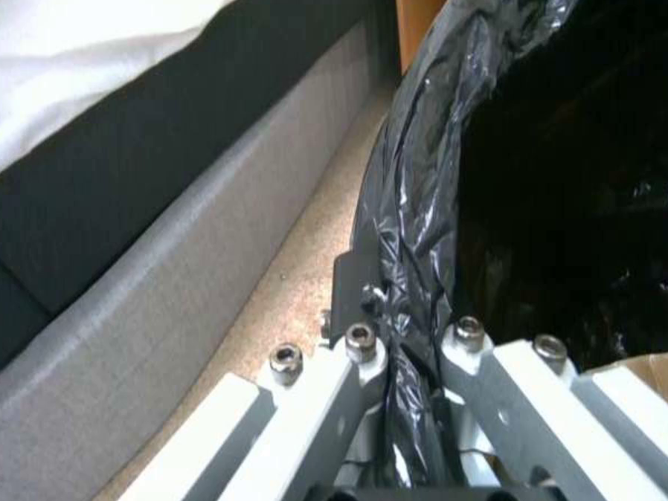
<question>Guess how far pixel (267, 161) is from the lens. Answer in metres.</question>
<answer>Roughly 0.601 m from the viewpoint.</answer>
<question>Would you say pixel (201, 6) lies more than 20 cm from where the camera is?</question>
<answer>Yes</answer>
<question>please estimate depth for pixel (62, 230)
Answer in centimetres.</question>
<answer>Its depth is about 39.1 cm.</answer>
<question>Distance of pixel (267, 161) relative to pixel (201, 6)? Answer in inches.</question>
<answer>Best guess: 8.2 in.</answer>
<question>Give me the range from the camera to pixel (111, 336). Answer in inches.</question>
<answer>Maybe 17.0 in.</answer>
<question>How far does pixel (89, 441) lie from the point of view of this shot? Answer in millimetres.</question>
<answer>Around 454 mm.</answer>
